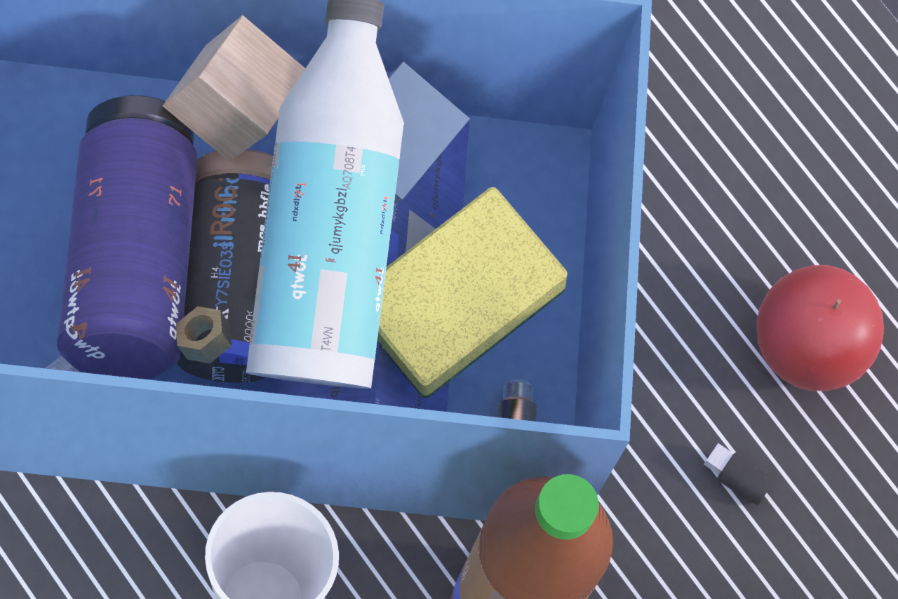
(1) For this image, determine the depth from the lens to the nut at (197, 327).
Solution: 1.42 meters
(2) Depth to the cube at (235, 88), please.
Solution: 1.44 meters
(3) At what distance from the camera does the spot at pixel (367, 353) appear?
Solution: 1.38 meters
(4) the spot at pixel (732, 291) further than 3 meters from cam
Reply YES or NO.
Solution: NO
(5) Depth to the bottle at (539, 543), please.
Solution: 1.34 meters
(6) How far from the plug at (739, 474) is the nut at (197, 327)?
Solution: 0.34 meters
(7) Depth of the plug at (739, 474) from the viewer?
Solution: 1.54 meters
